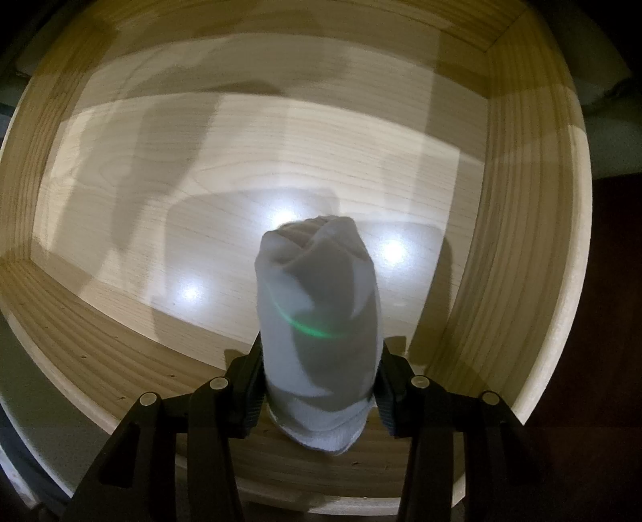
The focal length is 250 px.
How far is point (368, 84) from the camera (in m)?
0.11
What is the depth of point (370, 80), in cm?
10.9
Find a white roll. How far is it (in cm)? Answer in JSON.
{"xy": [317, 305], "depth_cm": 7.7}
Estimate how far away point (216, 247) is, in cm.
12.2
